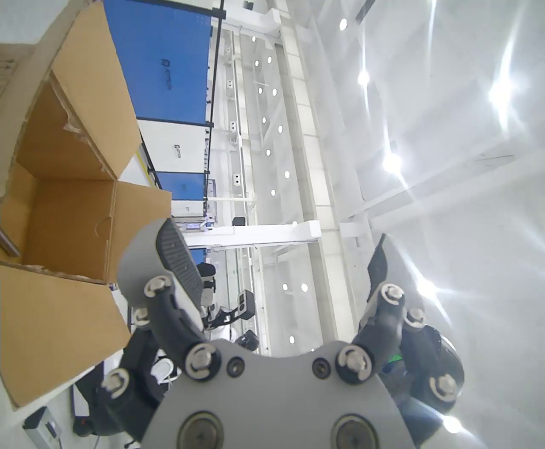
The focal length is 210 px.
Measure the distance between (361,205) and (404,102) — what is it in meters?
2.197

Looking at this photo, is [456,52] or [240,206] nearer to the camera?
[456,52]

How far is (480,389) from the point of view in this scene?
290.7 cm

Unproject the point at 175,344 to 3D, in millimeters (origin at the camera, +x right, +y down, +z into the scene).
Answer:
(-34, 40, 66)

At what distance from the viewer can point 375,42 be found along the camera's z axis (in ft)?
13.278

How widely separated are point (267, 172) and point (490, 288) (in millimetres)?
6372

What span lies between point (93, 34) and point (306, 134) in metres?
5.813

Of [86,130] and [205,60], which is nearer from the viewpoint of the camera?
[86,130]

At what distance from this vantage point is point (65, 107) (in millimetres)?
264

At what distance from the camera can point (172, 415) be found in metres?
0.050

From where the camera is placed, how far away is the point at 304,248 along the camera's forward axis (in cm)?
609.9

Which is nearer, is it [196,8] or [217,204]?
[196,8]

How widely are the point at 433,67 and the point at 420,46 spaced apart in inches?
19.82

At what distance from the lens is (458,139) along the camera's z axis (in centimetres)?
309.4

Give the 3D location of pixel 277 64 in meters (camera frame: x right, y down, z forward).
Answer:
(-0.018, -5.060, 6.246)

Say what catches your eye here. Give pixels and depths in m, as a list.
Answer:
- box [73,213]: 0.399 m

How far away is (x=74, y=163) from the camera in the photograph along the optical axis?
37.2 centimetres

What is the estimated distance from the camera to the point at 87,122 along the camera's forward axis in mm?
307
